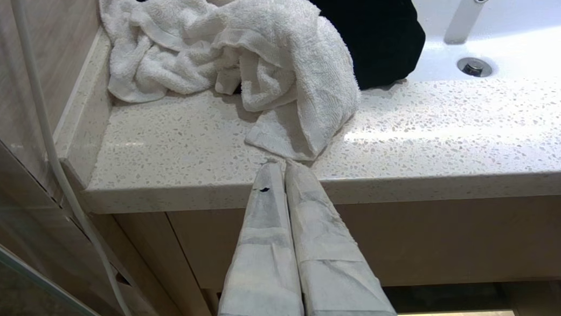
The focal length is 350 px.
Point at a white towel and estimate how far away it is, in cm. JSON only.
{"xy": [200, 40], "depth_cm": 37.8}
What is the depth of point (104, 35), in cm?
37.2
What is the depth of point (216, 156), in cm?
32.6
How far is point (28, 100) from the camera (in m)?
0.256
